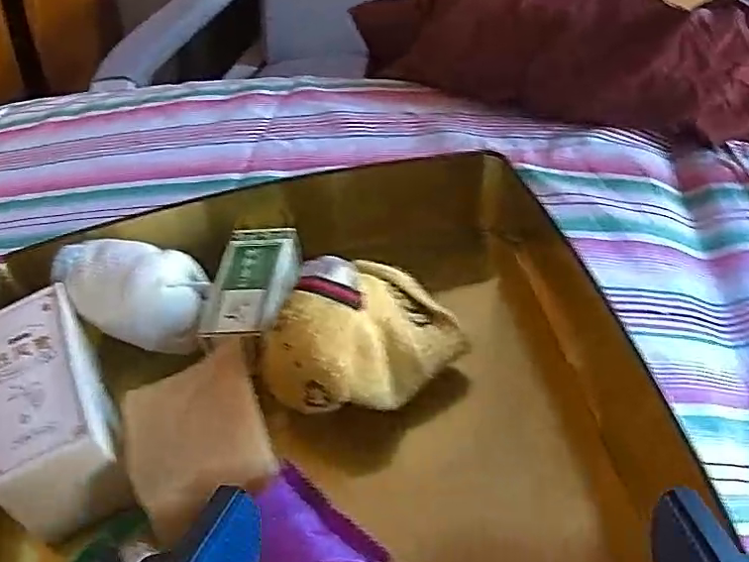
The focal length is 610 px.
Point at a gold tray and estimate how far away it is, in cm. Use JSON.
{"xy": [567, 268], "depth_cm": 25.8}
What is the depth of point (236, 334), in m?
0.24
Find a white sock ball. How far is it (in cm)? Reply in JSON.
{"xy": [135, 291], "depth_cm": 23.7}
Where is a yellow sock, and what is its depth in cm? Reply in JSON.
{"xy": [368, 348], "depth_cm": 22.4}
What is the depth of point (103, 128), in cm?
42.5
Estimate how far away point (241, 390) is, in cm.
21.9
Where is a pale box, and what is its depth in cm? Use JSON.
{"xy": [41, 407], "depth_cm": 19.1}
